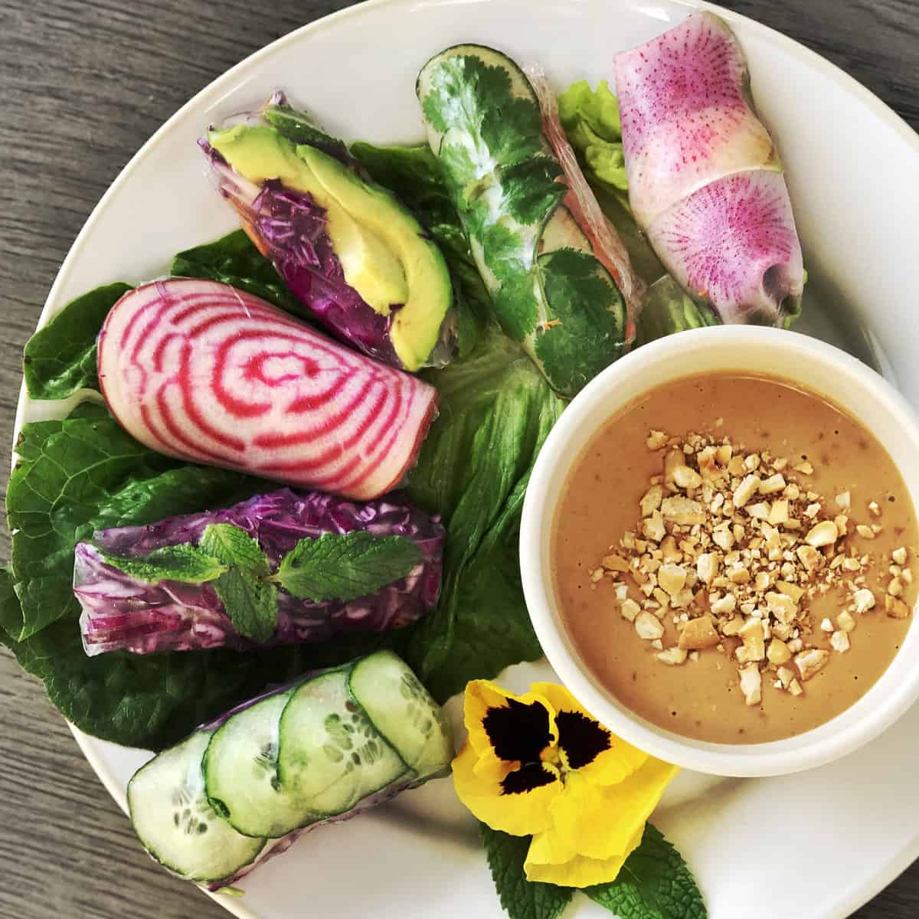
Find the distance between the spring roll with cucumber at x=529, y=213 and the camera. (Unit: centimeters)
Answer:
The spring roll with cucumber at x=529, y=213 sits about 37.9 cm away.
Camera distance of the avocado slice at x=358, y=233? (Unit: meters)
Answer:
Around 0.380 m.
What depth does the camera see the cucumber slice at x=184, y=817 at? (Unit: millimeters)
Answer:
I'd estimate 374 mm.
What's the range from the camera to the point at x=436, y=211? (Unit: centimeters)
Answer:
40.3 cm or so.
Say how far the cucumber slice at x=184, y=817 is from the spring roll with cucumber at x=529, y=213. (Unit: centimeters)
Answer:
18.0 cm
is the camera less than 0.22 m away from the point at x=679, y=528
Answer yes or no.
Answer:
no
